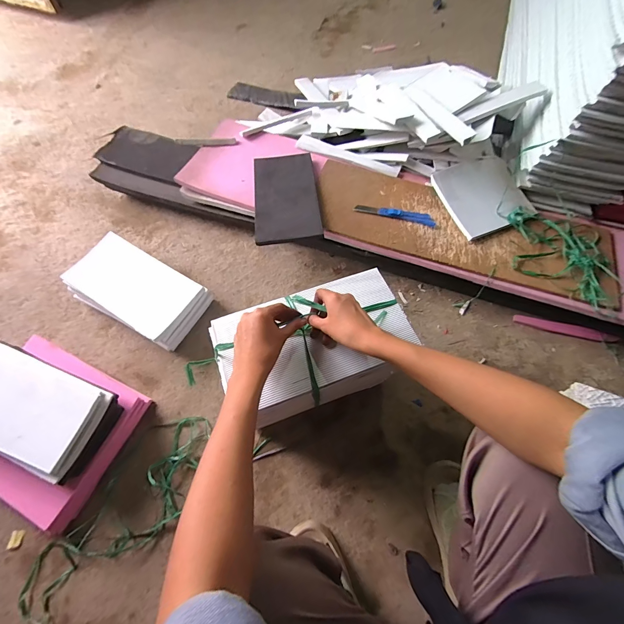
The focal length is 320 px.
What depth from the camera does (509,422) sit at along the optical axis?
296 millimetres

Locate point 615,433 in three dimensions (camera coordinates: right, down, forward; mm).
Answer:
(216, 87, 229)

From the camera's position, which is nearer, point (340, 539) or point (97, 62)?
point (340, 539)

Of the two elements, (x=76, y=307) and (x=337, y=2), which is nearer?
(x=76, y=307)

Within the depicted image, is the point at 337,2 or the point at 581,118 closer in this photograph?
the point at 581,118

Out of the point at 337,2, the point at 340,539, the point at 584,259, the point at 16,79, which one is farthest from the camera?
the point at 337,2

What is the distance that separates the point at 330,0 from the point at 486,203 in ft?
4.162

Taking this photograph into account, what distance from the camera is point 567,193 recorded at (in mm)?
758

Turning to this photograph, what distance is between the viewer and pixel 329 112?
35.80 inches

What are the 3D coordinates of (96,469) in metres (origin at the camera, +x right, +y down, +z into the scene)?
(-0.397, 0.290, 0.592)

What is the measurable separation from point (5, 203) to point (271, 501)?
1.099 m

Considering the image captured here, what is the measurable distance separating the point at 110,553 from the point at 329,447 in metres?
0.422

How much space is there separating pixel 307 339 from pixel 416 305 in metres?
0.399

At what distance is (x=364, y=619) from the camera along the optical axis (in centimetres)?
32.6

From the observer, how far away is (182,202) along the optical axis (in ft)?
2.725

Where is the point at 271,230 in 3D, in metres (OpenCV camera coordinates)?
(-0.092, -0.184, 0.726)

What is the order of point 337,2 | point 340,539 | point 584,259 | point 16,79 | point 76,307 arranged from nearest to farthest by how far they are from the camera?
point 340,539 → point 584,259 → point 76,307 → point 16,79 → point 337,2

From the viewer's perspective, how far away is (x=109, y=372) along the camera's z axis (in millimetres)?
700

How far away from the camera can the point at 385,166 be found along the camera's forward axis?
845mm

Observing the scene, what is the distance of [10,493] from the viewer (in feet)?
1.802

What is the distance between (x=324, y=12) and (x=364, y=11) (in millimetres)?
166

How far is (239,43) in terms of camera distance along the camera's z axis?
121.7 centimetres

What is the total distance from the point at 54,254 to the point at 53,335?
0.240m
